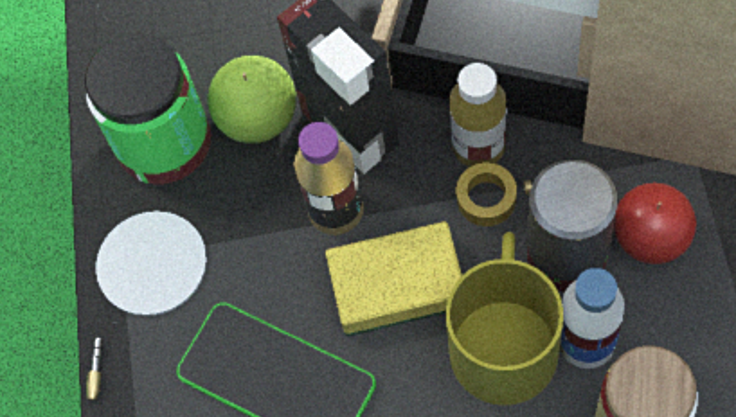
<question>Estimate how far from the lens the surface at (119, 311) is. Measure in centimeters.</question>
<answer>120.7cm</answer>
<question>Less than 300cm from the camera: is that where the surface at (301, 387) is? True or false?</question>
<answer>true</answer>
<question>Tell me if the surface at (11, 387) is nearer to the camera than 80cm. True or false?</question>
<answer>false</answer>
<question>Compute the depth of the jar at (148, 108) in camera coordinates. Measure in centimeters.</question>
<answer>113.9cm</answer>
